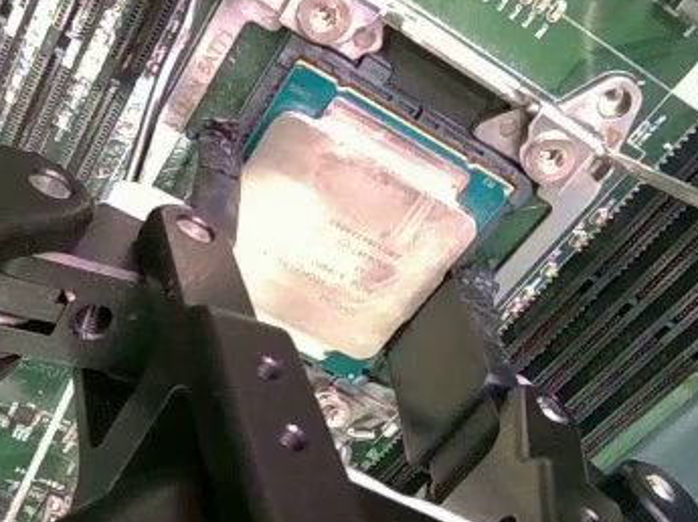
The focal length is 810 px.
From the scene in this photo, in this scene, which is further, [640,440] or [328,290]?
[640,440]

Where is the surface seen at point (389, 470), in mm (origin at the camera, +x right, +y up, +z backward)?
(9, -49, -188)

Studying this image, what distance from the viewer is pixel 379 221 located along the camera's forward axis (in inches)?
5.65

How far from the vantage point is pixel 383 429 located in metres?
0.180

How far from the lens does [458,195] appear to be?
145 millimetres

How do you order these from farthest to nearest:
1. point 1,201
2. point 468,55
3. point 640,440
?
point 640,440
point 468,55
point 1,201

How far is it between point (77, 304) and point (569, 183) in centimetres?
9.0

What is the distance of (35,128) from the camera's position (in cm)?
13.9

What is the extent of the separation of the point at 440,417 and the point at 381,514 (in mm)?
48

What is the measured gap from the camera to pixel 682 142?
149mm

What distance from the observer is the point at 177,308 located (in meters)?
0.094

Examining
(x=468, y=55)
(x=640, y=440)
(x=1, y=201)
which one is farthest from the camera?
(x=640, y=440)

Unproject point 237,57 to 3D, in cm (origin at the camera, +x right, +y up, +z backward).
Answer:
(-1.9, 3.4, -13.6)

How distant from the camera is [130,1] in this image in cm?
12.9

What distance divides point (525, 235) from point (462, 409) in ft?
0.146

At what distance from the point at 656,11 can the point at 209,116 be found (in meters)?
0.075

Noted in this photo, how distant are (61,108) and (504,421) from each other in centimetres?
9.0

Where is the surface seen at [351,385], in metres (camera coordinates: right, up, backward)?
(0.000, -0.026, -0.170)

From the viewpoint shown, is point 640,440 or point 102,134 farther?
point 640,440

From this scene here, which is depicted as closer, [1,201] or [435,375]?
[1,201]

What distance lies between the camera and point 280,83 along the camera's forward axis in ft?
0.442

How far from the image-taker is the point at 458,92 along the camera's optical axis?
0.142 metres

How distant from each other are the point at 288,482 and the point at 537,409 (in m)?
0.056
